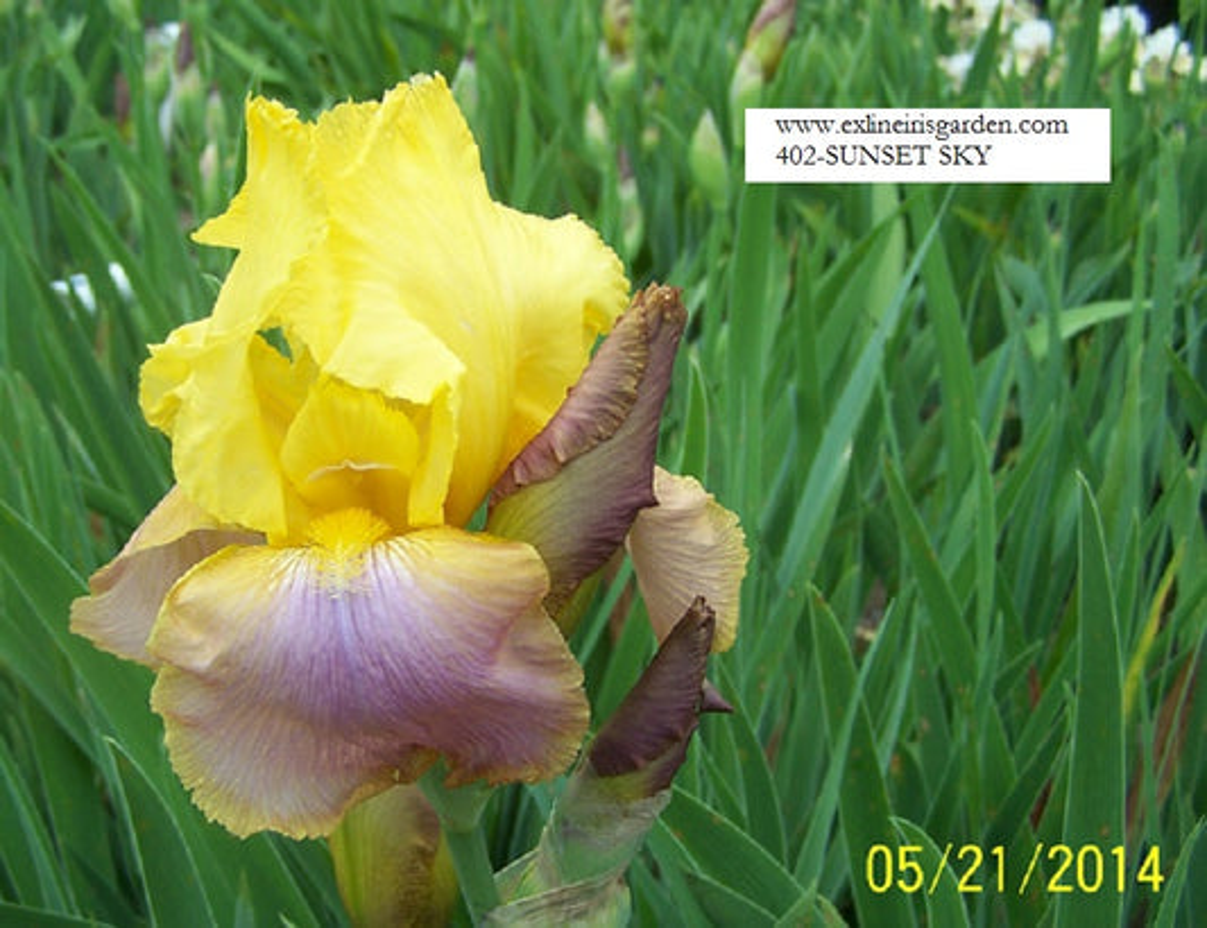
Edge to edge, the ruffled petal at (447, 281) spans 73 millimetres.
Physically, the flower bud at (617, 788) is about 68 millimetres in length.
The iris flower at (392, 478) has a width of 144 millimetres.
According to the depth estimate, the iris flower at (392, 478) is 469 millimetres from the camera.
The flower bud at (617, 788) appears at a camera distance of 473 millimetres.
